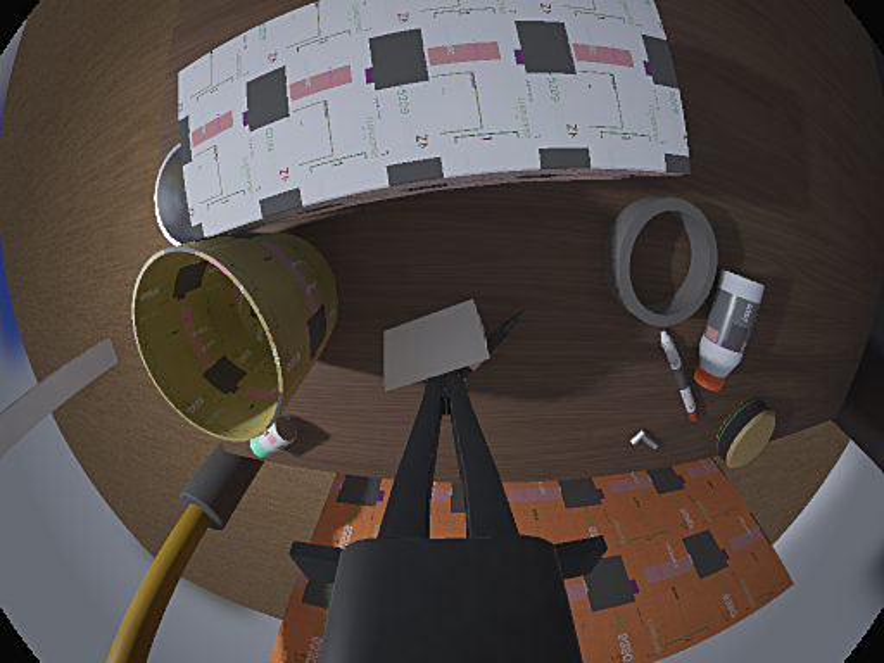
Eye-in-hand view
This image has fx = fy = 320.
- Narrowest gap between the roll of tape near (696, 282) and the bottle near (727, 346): 1.9 centimetres
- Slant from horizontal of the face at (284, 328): 89 deg
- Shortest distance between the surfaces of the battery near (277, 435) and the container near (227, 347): 6.3 centimetres
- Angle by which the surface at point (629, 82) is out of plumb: 90 deg
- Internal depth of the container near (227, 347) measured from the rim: 10.0 centimetres
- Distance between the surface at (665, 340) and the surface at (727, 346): 5.7 centimetres
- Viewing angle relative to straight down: 23 deg
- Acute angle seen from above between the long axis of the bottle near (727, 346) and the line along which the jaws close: 84 deg
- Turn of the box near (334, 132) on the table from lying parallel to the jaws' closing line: 7 deg
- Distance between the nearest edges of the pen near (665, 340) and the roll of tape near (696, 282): 1.0 centimetres
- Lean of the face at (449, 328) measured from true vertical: 27 deg
